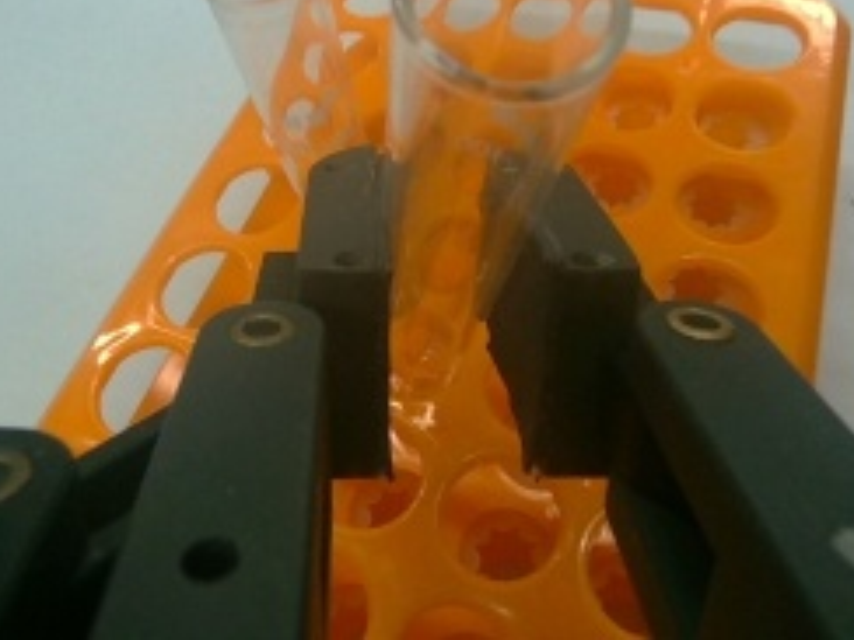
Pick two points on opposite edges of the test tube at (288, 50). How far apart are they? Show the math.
Physical size: about 1.4 cm
Edges: (243, 71), (335, 30)
Apparent size = sqrt((335 - 243)^2 + (71 - 30)^2) = 101 px
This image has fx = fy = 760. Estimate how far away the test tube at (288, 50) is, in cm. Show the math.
Distance from the camera = focal length * physical size / apparent size = 760 * 1.4 / 101 = 10.5 cm
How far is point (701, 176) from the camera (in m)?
0.145
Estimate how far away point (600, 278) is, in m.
0.076
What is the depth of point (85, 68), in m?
0.275
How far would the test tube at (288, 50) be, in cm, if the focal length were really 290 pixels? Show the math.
Distance from the camera = focal length * physical size / apparent size = 290 * 1.4 / 101 = 4.0 cm
